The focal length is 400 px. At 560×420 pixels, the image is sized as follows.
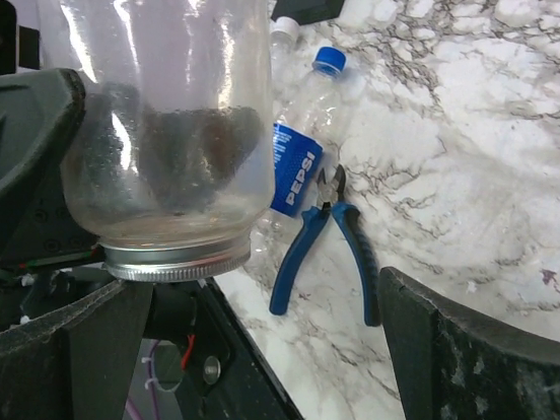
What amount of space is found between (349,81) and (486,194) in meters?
0.19

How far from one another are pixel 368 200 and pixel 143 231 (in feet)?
0.87

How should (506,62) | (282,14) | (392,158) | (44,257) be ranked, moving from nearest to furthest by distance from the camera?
(44,257), (506,62), (392,158), (282,14)

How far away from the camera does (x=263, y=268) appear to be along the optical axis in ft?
1.40

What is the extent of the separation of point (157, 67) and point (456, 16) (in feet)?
1.06

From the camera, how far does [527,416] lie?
59 mm

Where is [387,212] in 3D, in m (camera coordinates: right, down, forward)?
(0.090, 0.002, 0.337)

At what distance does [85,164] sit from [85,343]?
1.98 inches

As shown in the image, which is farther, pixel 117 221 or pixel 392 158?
pixel 392 158

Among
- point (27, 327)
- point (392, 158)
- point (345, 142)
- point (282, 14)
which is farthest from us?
point (282, 14)

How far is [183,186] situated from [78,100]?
0.04 meters

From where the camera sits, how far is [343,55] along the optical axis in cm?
39.7

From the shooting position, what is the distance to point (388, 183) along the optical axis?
345 mm

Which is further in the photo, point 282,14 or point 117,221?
point 282,14

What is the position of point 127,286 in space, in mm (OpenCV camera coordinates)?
(-49, 25, 127)

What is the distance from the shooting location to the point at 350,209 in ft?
1.13

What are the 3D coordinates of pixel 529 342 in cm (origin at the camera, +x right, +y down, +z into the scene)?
(4.9, 2.6, 7.7)

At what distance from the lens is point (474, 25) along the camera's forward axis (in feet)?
1.08

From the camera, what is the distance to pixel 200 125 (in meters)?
0.12

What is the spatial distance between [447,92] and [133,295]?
0.30 metres

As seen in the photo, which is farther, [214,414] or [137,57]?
[214,414]

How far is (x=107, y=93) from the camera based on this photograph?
10.9cm

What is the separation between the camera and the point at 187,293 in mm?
481
